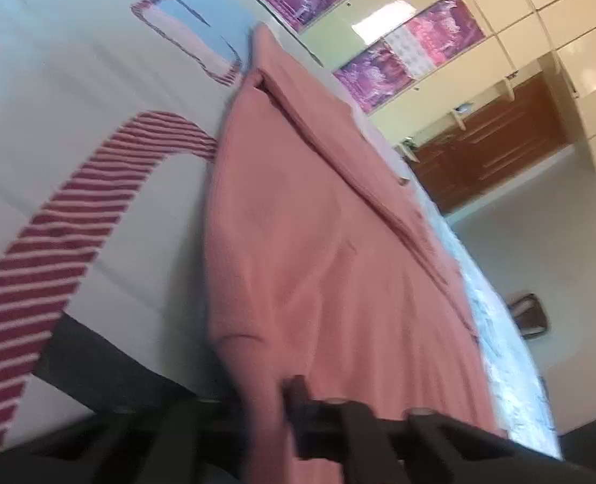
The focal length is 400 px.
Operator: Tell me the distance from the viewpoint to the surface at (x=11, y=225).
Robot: About 9 cm.
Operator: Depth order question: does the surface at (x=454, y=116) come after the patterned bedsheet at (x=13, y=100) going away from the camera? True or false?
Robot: True.
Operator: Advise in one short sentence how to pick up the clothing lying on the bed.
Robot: Pinch a raised fold of the fabric gently and lift slowly so the bedsheet isn't caught with it.
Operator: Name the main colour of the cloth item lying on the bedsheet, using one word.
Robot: Pink
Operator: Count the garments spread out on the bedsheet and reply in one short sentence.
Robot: There is one garment spread out on the bedsheet.
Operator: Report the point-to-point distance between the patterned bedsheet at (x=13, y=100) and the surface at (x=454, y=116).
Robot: About 329 cm.
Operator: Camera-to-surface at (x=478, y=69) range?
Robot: About 244 cm.
